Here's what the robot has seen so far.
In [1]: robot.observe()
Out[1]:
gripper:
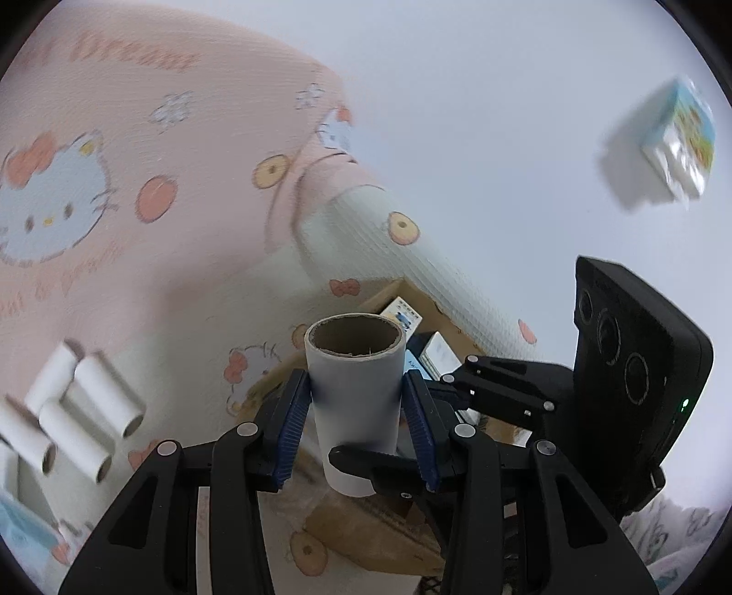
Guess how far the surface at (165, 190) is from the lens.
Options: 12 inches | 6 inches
12 inches
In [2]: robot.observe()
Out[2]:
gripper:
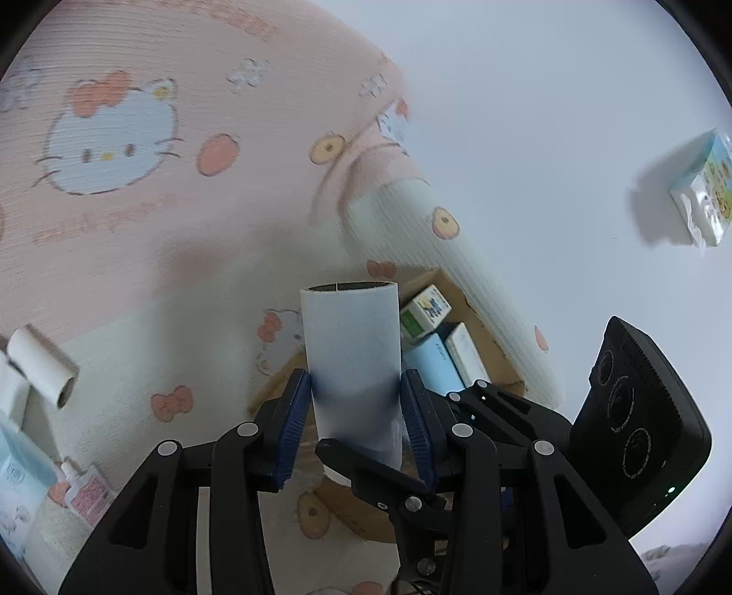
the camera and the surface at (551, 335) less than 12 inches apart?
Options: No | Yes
No
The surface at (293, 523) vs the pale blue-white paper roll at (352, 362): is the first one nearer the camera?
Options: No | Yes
No
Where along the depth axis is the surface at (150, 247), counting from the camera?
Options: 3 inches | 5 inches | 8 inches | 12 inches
12 inches
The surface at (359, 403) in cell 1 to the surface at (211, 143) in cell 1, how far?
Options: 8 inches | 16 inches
16 inches
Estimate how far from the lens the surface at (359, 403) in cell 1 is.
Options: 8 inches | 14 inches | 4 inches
4 inches
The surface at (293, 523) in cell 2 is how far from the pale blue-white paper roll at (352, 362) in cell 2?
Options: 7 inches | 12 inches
12 inches
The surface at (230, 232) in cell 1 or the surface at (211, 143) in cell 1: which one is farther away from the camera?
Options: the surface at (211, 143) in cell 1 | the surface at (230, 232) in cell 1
the surface at (230, 232) in cell 1
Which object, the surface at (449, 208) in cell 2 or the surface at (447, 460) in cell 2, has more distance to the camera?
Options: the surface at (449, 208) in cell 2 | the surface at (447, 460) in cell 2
the surface at (449, 208) in cell 2
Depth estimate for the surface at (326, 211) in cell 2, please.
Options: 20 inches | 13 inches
20 inches
